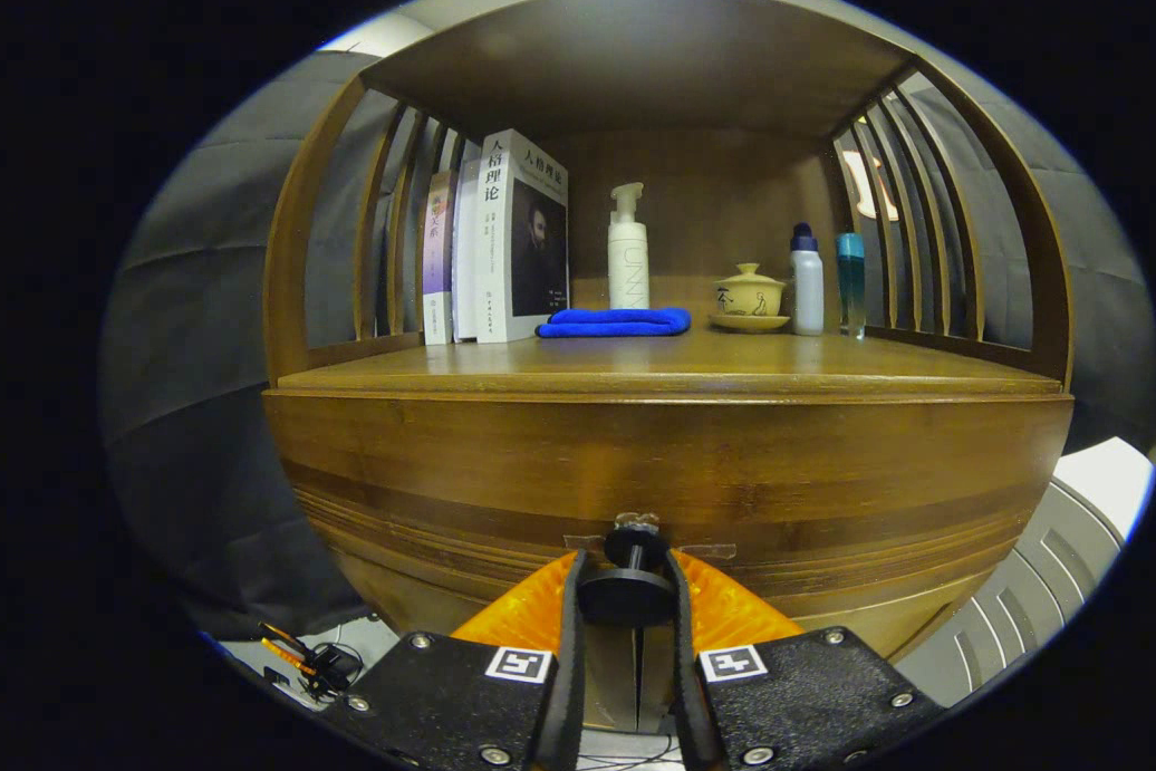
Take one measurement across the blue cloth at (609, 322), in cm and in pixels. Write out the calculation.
True size: about 14.7 cm
Edges: (544, 323), (690, 322)
Apparent size = sqrt((690 - 544)^2 + (323 - 322)^2) = 146 px
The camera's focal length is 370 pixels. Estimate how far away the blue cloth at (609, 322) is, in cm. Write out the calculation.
Depth = focal length * true size / apparent size = 370 * 14.7 / 146 = 37.3 cm
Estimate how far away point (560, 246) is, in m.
0.430
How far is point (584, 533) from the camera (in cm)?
15.7
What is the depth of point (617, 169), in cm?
43.2
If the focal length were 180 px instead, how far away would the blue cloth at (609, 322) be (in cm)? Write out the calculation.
Depth = focal length * true size / apparent size = 180 * 14.7 / 146 = 18.1 cm
